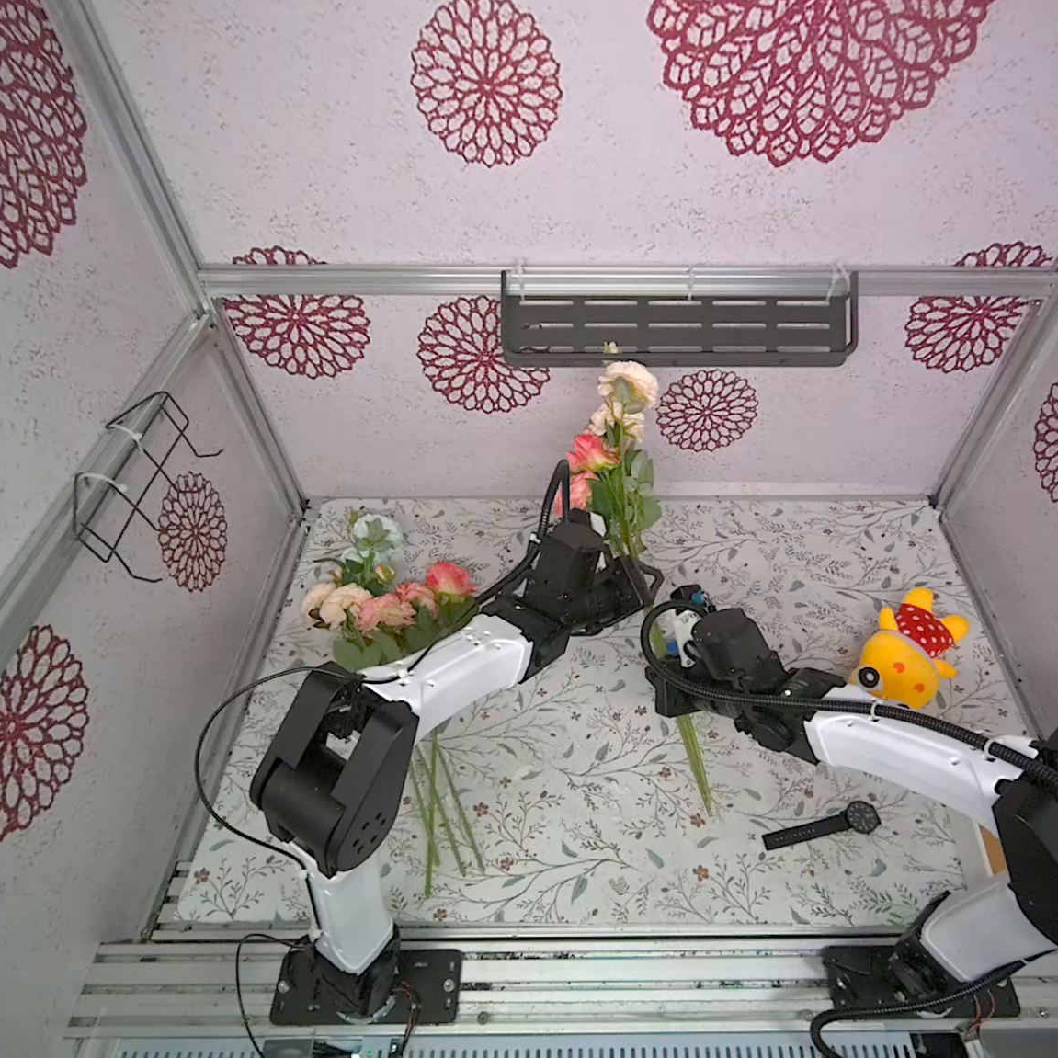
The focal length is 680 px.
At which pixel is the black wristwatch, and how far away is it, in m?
(861, 816), 0.873 m
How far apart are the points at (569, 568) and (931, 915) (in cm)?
49.6
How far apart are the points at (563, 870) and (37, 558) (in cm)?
65.8
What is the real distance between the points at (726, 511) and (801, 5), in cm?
70.8
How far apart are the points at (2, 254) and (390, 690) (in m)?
0.580
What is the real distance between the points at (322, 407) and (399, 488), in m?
0.202
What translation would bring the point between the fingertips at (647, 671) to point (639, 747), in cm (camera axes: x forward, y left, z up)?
5.3, 0.7, -11.3
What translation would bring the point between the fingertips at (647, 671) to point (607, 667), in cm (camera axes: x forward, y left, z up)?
13.9, 4.9, -1.6
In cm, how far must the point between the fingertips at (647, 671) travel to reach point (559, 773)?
18.6
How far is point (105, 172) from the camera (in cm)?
79.0
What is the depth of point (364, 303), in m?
0.985
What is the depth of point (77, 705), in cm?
75.5
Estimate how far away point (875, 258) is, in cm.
94.7
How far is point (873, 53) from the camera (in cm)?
76.3
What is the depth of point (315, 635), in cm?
104.5
